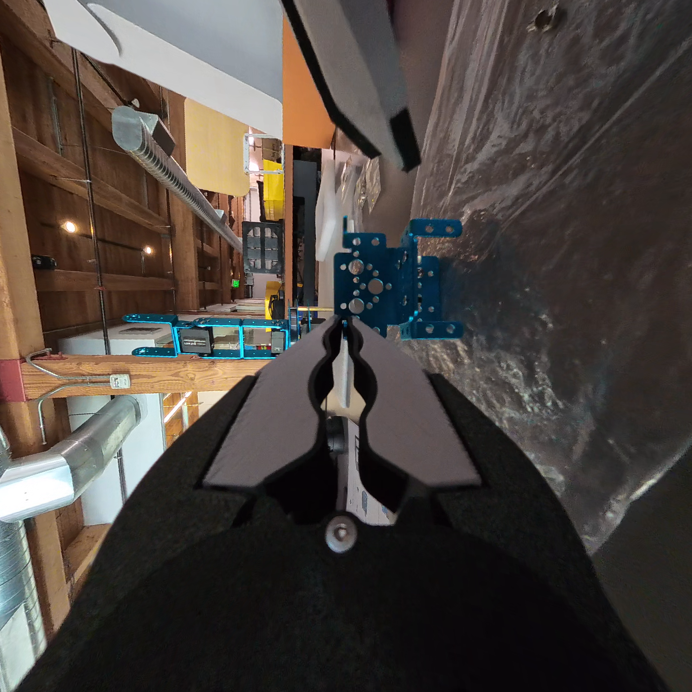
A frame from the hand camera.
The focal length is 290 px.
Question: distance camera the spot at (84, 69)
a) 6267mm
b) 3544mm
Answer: b)

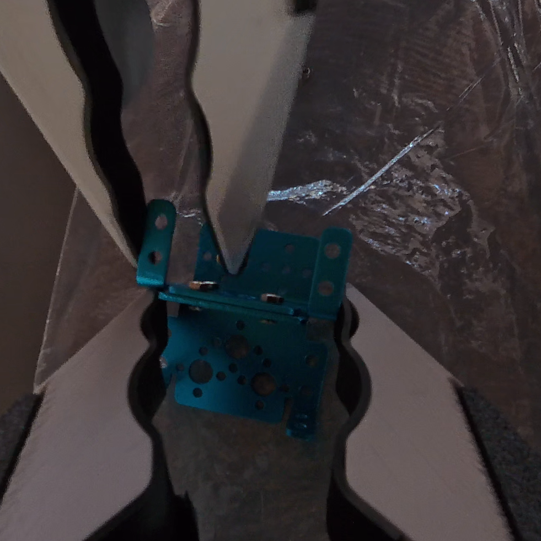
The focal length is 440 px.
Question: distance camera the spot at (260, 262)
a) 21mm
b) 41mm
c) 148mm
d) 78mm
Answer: c)

